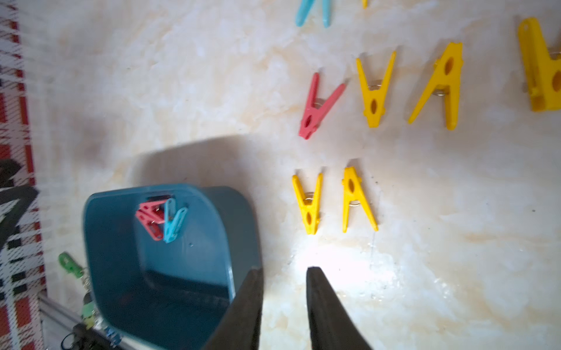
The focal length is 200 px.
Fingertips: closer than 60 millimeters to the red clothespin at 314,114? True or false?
false

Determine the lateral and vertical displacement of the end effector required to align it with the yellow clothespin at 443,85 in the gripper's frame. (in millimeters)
right 117 millimeters, then up 77 millimeters

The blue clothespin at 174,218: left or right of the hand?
left

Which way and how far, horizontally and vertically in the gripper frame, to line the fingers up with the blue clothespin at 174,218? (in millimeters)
left 148 millimeters, then down 83 millimeters

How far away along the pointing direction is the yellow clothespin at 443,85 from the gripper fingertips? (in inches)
3.7 inches

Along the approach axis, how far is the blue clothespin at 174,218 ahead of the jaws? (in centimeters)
15.0 centimeters

